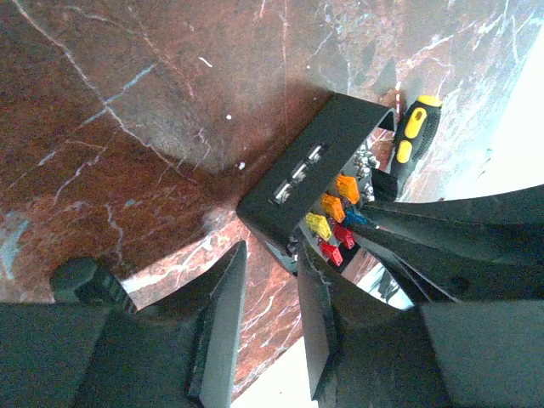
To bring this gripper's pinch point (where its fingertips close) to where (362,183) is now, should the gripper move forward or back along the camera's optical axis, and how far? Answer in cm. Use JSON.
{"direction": "forward", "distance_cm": 4.0}

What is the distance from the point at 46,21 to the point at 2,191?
45 millimetres

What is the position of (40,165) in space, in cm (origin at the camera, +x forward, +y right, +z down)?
(9.1, -6.4, -1.1)

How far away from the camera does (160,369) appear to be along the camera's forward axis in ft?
0.16

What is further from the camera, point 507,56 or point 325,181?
point 507,56

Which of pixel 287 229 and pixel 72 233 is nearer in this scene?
pixel 72 233

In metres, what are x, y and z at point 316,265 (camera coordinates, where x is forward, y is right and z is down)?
(0.110, 0.014, 0.020)

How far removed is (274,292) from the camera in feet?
0.75

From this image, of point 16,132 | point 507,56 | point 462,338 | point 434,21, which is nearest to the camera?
point 462,338

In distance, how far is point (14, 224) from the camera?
0.304 feet

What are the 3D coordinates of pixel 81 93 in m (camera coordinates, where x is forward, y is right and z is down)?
(0.090, -0.052, -0.031)

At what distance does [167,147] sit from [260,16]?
59 mm

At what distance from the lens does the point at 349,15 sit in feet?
0.52

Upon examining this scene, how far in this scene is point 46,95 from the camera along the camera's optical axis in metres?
0.09

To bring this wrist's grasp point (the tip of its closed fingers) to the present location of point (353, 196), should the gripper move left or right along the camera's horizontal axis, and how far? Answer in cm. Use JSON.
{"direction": "right", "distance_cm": 4.7}

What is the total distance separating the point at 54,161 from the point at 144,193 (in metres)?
0.03

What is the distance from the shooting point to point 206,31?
108mm

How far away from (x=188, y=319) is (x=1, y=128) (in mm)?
67

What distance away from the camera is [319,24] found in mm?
145

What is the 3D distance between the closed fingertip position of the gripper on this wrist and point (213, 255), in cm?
2.7

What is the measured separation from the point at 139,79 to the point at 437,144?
331 millimetres

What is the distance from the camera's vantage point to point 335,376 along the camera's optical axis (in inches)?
2.37

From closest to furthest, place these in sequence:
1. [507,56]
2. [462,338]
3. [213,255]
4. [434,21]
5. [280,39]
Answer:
[462,338], [280,39], [213,255], [434,21], [507,56]

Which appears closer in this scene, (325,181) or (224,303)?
(224,303)

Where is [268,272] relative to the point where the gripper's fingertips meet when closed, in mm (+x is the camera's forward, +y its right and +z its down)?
(59, 3, 24)

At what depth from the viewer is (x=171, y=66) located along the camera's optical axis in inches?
4.15

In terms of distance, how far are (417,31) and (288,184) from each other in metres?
0.14
